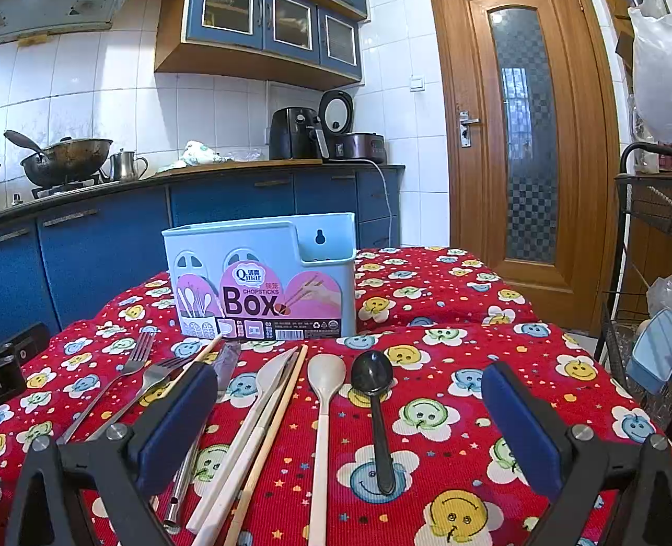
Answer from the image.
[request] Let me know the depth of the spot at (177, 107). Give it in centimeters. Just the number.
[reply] 116.1
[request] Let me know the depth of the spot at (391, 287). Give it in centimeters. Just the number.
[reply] 39.3
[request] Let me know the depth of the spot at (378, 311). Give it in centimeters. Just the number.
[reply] 34.2
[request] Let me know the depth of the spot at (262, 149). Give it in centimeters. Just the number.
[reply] 156.0
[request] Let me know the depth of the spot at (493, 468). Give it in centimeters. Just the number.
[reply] 12.3
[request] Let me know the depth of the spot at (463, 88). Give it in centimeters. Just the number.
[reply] 129.3
